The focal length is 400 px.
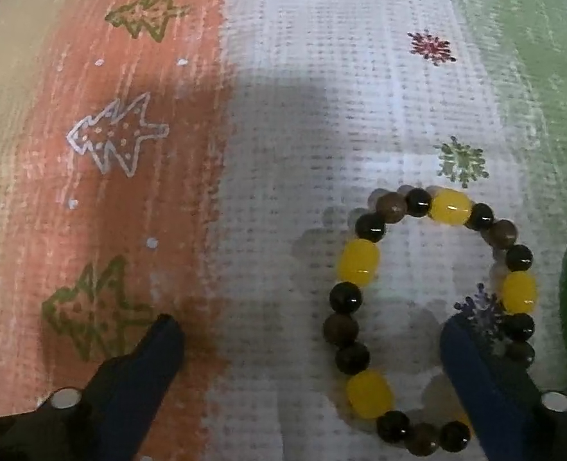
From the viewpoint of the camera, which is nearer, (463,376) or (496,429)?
(496,429)

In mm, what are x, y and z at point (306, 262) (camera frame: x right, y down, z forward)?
(7, 10, 122)

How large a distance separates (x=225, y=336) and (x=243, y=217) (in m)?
0.038

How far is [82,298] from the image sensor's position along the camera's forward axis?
118mm

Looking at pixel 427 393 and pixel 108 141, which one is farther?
pixel 108 141

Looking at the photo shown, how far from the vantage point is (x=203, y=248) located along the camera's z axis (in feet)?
0.408

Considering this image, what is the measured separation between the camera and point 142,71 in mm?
149

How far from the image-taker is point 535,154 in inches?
5.30

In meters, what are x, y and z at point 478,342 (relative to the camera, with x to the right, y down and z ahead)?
(0.049, 0.029, 0.089)

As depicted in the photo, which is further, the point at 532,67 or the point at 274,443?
the point at 532,67

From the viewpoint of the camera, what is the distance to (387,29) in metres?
0.155

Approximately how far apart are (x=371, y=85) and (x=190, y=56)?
0.248 feet

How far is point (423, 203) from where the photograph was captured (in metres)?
0.123

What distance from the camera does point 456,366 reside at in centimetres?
9.5

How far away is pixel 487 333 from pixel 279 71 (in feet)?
0.402

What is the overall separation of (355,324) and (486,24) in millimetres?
159

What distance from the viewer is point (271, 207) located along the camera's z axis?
0.422 ft

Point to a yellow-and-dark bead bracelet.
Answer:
[433, 320]
